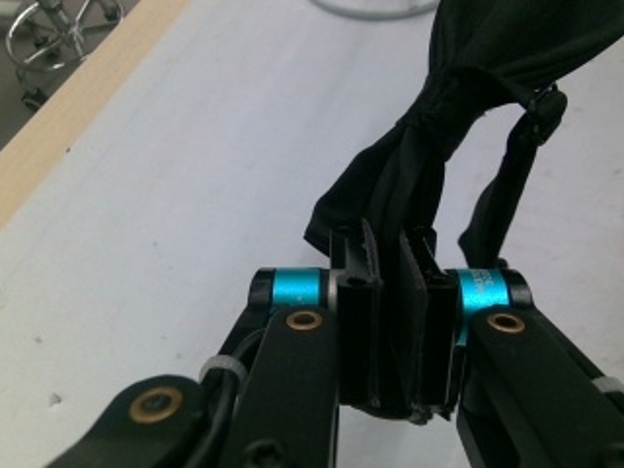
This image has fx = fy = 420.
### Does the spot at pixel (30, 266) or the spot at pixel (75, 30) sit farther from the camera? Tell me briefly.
the spot at pixel (75, 30)

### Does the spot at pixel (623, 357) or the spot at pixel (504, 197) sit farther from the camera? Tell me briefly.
the spot at pixel (623, 357)

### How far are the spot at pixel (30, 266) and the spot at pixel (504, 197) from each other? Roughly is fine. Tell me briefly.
Somewhere around 245 mm.

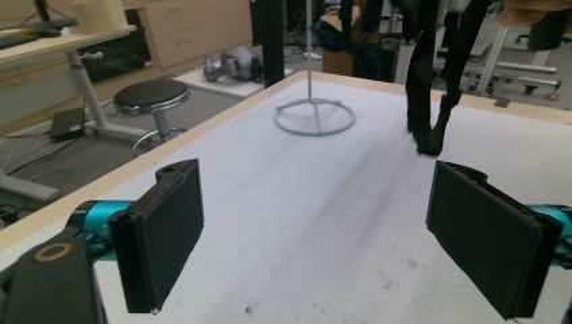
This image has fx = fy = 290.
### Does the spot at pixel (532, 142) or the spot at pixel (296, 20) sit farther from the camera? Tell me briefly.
the spot at pixel (296, 20)

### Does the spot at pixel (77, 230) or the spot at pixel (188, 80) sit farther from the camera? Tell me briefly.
the spot at pixel (188, 80)

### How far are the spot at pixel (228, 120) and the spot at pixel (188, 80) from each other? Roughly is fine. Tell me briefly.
Somewhere around 2340 mm.

